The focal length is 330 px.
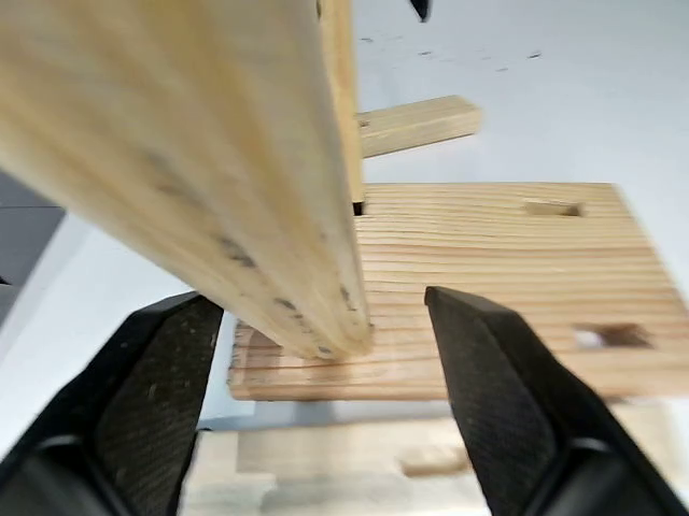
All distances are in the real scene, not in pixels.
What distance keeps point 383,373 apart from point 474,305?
74mm

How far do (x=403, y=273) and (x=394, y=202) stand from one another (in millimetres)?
52

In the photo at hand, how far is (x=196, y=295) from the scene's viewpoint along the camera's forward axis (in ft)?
0.27

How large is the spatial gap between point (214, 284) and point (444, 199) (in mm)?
166

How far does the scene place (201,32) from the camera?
0.03m

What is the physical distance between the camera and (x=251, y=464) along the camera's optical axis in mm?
128

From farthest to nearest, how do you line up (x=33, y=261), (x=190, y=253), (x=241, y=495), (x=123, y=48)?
(x=33, y=261), (x=241, y=495), (x=190, y=253), (x=123, y=48)

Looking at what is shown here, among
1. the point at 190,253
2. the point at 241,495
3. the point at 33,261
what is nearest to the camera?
the point at 190,253

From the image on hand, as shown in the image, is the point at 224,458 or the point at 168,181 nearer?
the point at 168,181

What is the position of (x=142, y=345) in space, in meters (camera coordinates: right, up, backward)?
(-0.038, -0.013, -0.063)

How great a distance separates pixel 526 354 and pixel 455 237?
0.426 feet

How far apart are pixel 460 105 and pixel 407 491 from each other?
278 mm

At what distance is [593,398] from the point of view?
0.06m

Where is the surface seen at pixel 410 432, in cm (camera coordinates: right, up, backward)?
(2.9, -6.3, -13.3)

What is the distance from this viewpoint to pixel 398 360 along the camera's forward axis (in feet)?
0.47

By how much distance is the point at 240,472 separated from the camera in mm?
128

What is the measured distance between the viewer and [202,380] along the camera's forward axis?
0.08 meters

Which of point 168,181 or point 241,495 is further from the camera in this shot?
point 241,495

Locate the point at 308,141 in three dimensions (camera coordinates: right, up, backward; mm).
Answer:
(-4, 18, -44)

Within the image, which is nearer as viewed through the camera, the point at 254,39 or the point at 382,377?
the point at 254,39

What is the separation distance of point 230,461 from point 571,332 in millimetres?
156

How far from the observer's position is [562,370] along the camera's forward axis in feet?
0.19

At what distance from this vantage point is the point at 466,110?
0.881 ft
